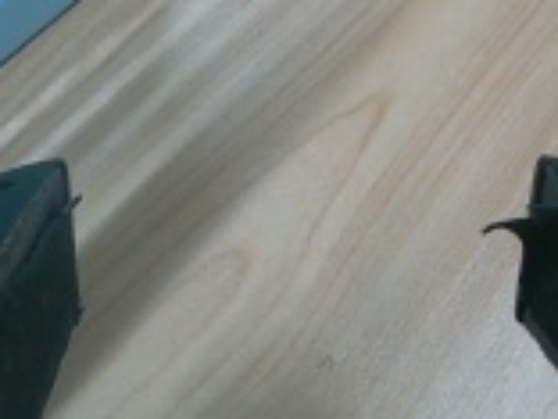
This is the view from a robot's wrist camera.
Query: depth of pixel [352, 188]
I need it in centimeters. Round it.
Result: 16
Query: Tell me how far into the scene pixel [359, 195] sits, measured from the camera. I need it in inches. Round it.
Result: 6
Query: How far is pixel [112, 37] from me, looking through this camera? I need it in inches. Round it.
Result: 7
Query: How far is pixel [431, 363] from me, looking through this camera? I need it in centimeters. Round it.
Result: 15
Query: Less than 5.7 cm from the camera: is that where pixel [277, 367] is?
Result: No
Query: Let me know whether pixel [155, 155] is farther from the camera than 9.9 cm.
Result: Yes
